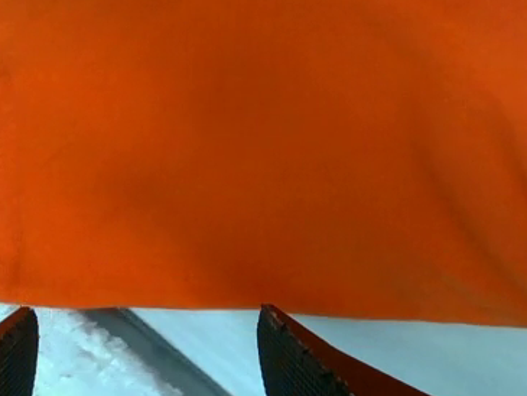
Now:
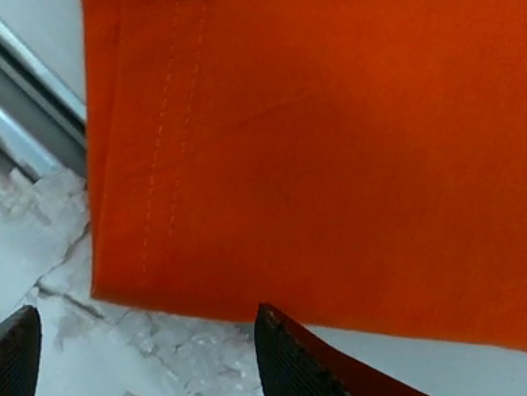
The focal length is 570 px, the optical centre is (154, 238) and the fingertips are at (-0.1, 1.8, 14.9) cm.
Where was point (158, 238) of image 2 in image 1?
[12, 251]
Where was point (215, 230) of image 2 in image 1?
[42, 239]
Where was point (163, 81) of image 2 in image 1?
out of view
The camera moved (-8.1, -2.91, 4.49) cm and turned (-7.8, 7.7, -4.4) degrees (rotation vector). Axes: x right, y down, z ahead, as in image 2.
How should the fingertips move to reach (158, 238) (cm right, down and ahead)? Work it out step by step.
Same point in image 1: (12, 251)
Lens distortion: small
Without the rotation = (12, 251) rotated by (7.8, -7.7, 4.4) degrees = (-72, 157)
Shift in x = -72 − 158 = -230 px
Pixels from centre = -72 − 154 = -226 px
Depth = (focal length × move right − pixels from centre × move ahead) ÷ shift = (570 × (-8.1) − (-226) × 4.49) ÷ (-230) = (-4617 − (-1014.74)) ÷ (-230) = -3602.26 ÷ (-230) = 15.7 cm
Right of the camera = (x − centre x) × depth ÷ focal length = (158 − 154) × 15.7 ÷ 570 = 0.1 cm
Down from the camera = (y − centre y) × depth ÷ focal length = (238 − 238) × 15.7 ÷ 570 = 0.0 cm
Offset = (right, down, depth) − fingertips = (0.1, 0.0, 15.7) − (-0.1, 1.8, 14.9) = (0.2, -1.8, 0.8) cm
Is that point where the fingertips would close? no
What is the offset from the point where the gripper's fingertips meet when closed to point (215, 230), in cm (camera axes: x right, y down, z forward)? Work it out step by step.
Same point in image 1: (42, 239)
Lens distortion: small
Without the rotation = (42, 239) rotated by (7.8, -7.7, 4.4) degrees = (-39, 147)
Shift in x = -39 − 215 = -254 px
Pixels from centre = -39 − 154 = -193 px
Depth = (focal length × move right − pixels from centre × move ahead) ÷ shift = (570 × (-8.1) − (-193) × 4.49) ÷ (-254) = (-4617 − (-866.57)) ÷ (-254) = -3750.43 ÷ (-254) = 14.8 cm
Right of the camera = (x − centre x) × depth ÷ focal length = (215 − 154) × 14.8 ÷ 570 = 1.6 cm
Down from the camera = (y − centre y) × depth ÷ focal length = (230 − 238) × 14.8 ÷ 570 = -0.2 cm
Offset = (right, down, depth) − fingertips = (1.6, -0.2, 14.8) − (-0.1, 1.8, 14.9) = (1.7, -2.0, -0.1) cm
Is that point where the fingertips would close? maybe
